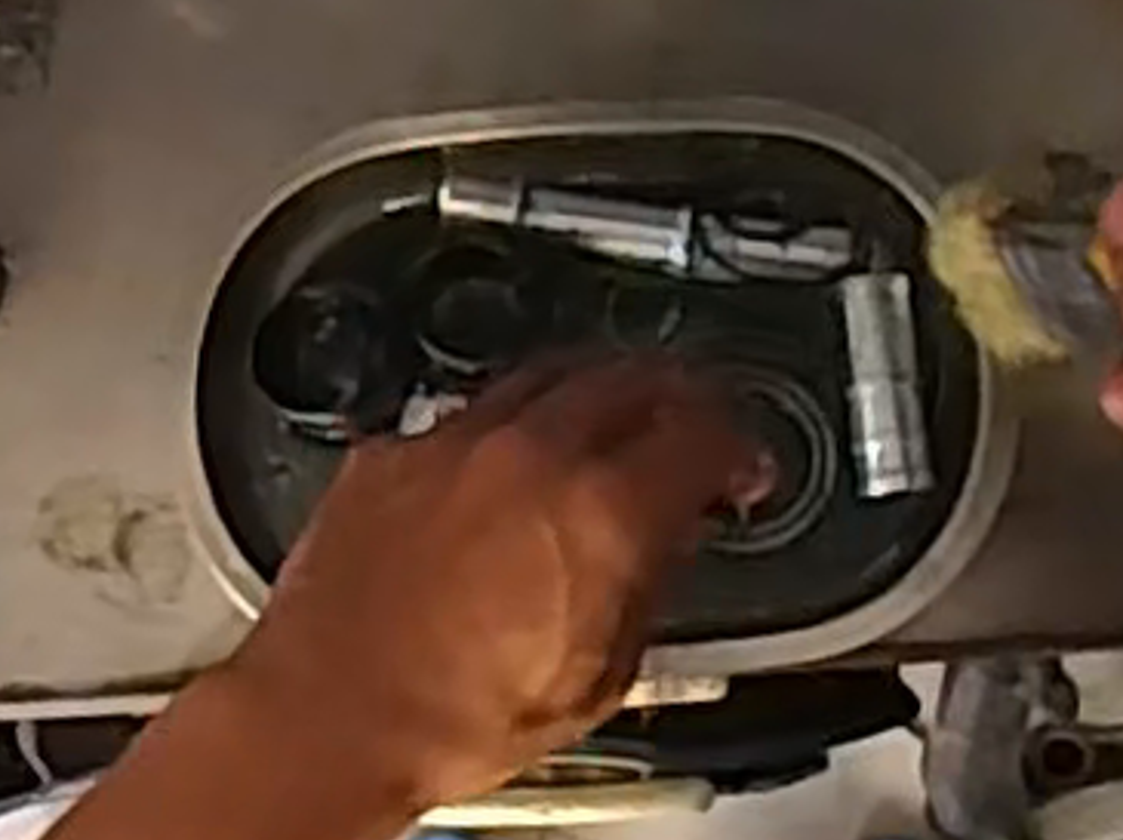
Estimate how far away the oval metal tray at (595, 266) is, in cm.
56.4
